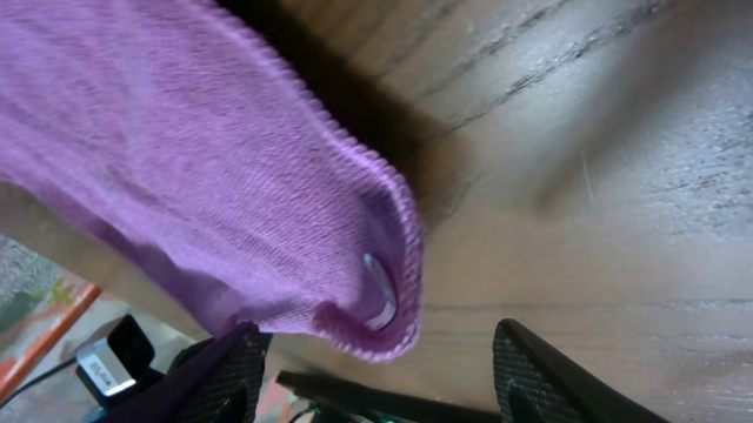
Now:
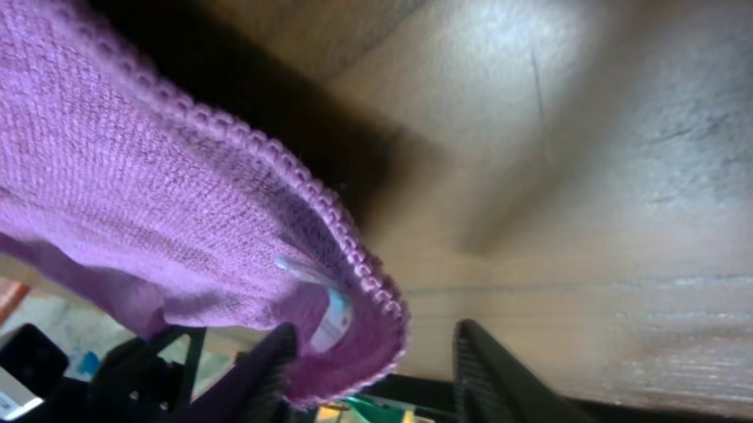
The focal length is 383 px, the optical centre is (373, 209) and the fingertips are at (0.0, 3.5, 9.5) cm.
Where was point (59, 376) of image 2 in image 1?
[146, 365]
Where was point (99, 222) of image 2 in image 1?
[220, 227]
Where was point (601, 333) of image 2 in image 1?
[641, 356]
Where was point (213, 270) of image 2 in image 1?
[300, 277]
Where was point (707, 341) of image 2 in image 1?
[737, 367]
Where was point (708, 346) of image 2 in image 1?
[739, 373]
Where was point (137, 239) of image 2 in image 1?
[245, 243]
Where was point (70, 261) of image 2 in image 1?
[170, 264]
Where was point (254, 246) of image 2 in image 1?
[345, 255]
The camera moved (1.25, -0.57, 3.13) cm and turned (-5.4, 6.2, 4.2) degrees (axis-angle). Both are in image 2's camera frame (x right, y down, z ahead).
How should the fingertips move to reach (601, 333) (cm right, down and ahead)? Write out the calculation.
Match in image 1: (641, 356)
Lens distortion: small
Without the rotation = (641, 356) rotated by (5.4, -6.2, -4.2) degrees = (585, 291)
Shift in y = 291 - 333 = -42 px
Pixels from centre = 291 - 209 = 82 px
Depth = (focal length · move down - pixels from centre · move ahead) / shift = (383 · (-0.57) - 82 · 3.13) / (-42) = (-218.31 - 256.66) / (-42) = -474.97 / (-42) = 11.3 cm
Right of the camera = (x - centre x) · depth / focal length = (601 - 373) · 11.3 / 383 = 6.7 cm
Down from the camera = (y - centre y) · depth / focal length = (333 - 209) · 11.3 / 383 = 3.7 cm
From the fingertips = (right, down, depth) - fingertips = (6.7, 3.7, 11.3) - (0.0, 3.5, 9.5) = (6.7, 0.2, 1.8) cm
Between the fingers? no
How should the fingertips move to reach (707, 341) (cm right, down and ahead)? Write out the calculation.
Match in image 1: (737, 367)
Lens distortion: small
Without the rotation = (737, 367) rotated by (5.4, -6.2, -4.2) degrees = (664, 292)
Shift in y = 292 - 341 = -49 px
Pixels from centre = 292 - 209 = 83 px
Depth = (focal length · move down - pixels from centre · move ahead) / shift = (383 · (-0.57) - 83 · 3.13) / (-49) = (-218.31 - 259.79) / (-49) = -478.1 / (-49) = 9.8 cm
Right of the camera = (x - centre x) · depth / focal length = (707 - 373) · 9.8 / 383 = 8.5 cm
Down from the camera = (y - centre y) · depth / focal length = (341 - 209) · 9.8 / 383 = 3.4 cm
From the fingertips = (right, down, depth) - fingertips = (8.5, 3.4, 9.8) - (0.0, 3.5, 9.5) = (8.5, -0.1, 0.3) cm
Between the fingers? no
